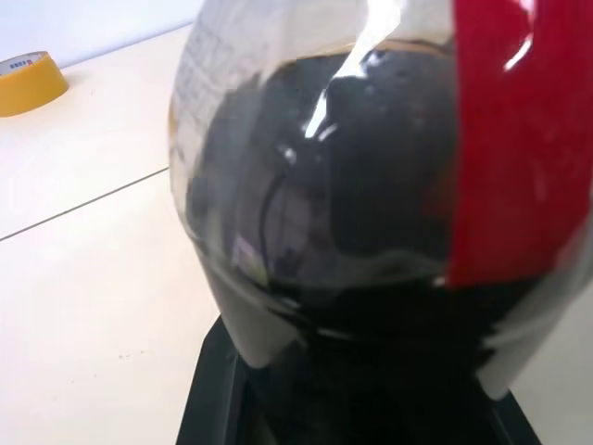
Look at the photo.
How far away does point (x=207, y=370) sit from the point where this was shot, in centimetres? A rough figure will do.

7 cm.

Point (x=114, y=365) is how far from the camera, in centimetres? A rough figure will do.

14 cm.

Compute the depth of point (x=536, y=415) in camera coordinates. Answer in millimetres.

102 mm.

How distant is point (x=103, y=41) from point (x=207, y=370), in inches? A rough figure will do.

22 in.

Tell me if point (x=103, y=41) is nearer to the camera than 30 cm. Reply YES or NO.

NO.

